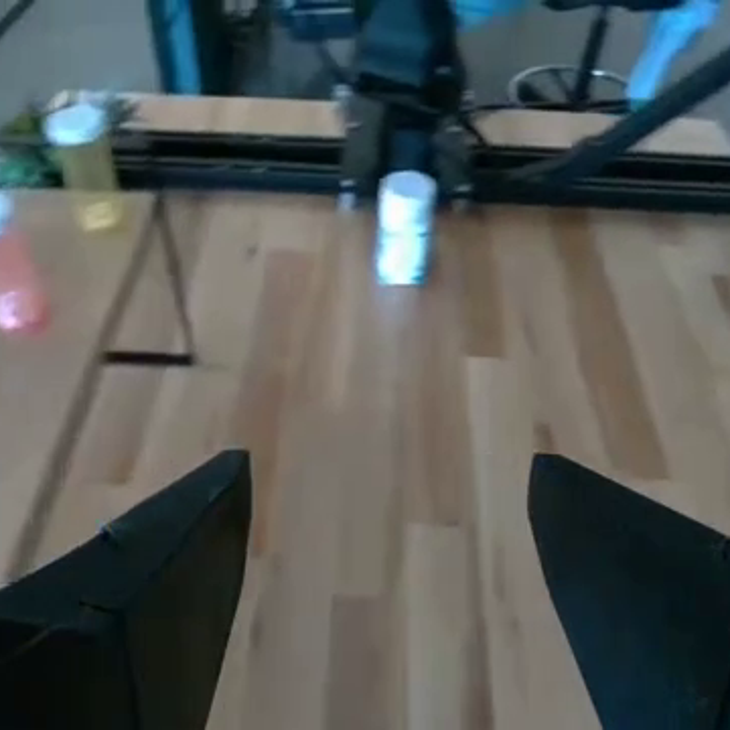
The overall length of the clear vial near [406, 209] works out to 0.091 metres.
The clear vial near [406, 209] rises 0.081 metres from the tabletop.
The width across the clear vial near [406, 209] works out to 0.040 metres.
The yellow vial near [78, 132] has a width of 0.026 metres.
